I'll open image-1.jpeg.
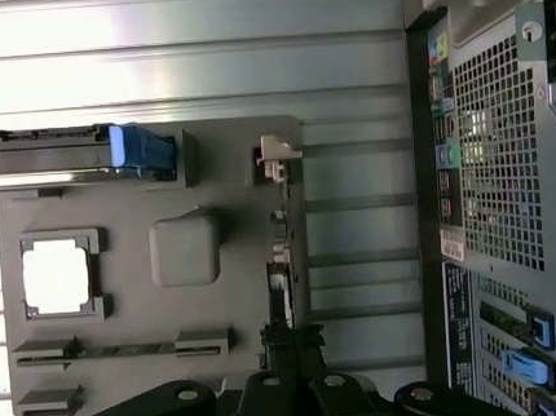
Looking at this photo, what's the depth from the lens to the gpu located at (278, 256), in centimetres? I'd say 29.6 centimetres.
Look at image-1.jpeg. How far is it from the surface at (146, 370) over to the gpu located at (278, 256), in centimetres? I get 14.4 centimetres.
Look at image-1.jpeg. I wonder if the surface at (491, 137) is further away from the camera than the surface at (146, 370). no
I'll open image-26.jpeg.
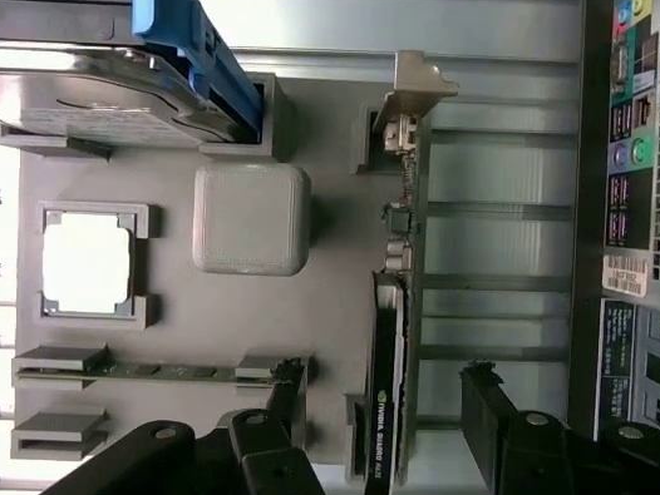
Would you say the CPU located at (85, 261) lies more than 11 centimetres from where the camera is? yes
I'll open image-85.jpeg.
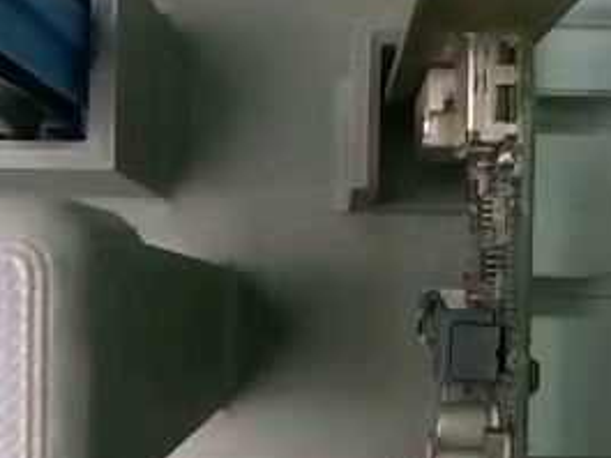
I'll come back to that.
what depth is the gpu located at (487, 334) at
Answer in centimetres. It's 12.0 centimetres away.
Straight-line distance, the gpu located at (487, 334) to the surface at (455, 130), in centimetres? It's about 3.1 centimetres.
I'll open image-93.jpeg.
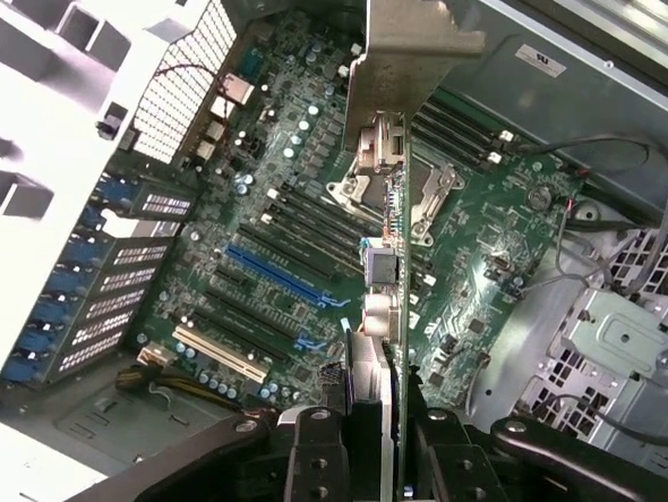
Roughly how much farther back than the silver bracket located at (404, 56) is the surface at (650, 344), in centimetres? Around 22.1 centimetres, I think.
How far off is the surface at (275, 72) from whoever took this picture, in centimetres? The depth is 37.9 centimetres.
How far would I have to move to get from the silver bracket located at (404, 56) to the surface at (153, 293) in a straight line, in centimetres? They're about 35.3 centimetres apart.
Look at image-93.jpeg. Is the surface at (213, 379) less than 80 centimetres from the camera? yes
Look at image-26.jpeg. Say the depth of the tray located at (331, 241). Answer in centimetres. That's 26.6 centimetres.
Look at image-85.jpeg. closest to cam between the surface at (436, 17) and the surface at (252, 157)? The surface at (436, 17) sits closer.
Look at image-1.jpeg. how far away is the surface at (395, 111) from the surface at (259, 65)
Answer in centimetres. About 10.2 centimetres apart.
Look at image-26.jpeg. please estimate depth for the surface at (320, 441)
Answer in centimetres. The camera is 27.1 centimetres from the surface at (320, 441).
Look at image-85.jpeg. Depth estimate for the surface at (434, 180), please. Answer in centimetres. Around 17.9 centimetres.
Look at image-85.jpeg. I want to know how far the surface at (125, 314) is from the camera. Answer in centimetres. Its depth is about 6.2 centimetres.
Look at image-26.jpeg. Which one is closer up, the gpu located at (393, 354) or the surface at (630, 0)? Going with the gpu located at (393, 354).
